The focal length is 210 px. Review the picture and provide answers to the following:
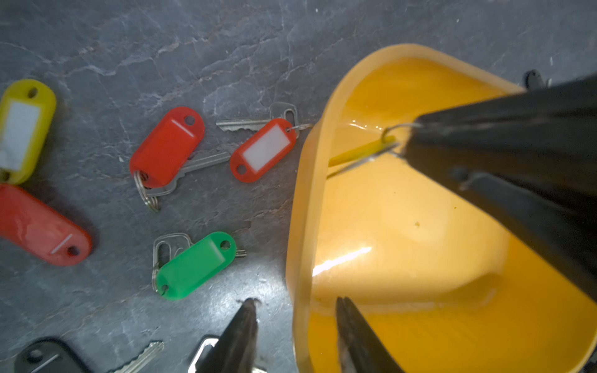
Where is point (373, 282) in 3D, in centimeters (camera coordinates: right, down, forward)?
(6.2, 7.1, 16.7)

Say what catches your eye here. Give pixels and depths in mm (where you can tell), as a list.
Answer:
- keys (196, 265): 125 mm
- yellow-tagged key (362, 151)
- storage box (301, 226)

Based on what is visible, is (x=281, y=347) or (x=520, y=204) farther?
(x=281, y=347)

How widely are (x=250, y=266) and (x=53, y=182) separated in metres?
0.11

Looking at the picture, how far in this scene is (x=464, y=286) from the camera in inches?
7.70

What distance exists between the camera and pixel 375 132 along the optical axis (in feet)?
0.52

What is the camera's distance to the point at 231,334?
2.81 inches

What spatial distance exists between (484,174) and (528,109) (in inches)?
0.84

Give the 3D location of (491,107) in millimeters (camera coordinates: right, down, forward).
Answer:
(52, -20, 55)

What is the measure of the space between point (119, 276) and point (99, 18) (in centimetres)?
13.1

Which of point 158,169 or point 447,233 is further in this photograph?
point 447,233

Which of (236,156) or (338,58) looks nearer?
(236,156)

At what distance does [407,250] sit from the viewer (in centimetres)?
17.5

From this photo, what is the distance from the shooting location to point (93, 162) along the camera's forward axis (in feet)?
0.37

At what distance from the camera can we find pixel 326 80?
15.1 centimetres

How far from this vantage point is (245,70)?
134 mm

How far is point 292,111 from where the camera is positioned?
143 mm

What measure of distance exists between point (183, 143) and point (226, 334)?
9.7 cm
